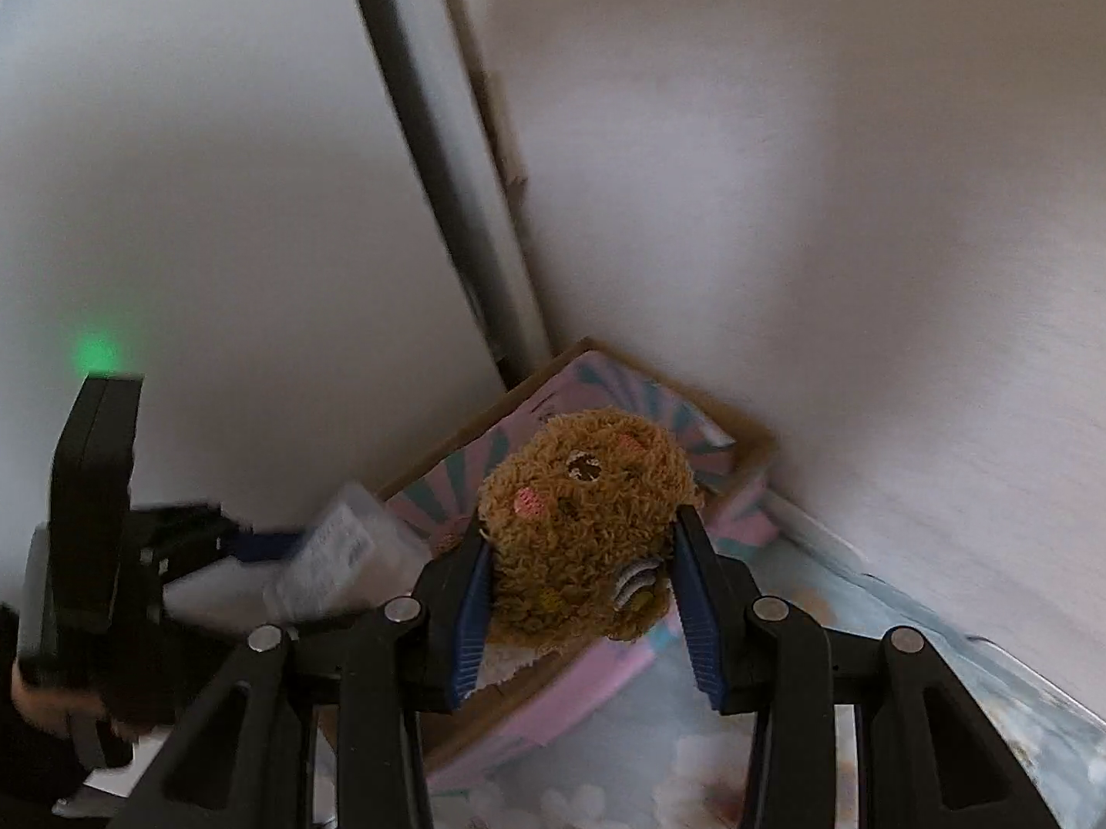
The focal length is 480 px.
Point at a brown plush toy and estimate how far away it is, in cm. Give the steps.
Pixel: (579, 511)
Opposite edges: (488, 536), (672, 521)
Span in pixels = √((672 - 488)² + (536 - 521)²) = 185 px
Physical span ≈ 4.3 cm
Depth = focal length · physical span / span in pixels = 480 · 4.3 / 185 = 11.2 cm
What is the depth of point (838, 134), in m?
0.151
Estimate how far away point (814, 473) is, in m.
0.278
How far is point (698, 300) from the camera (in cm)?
27.6
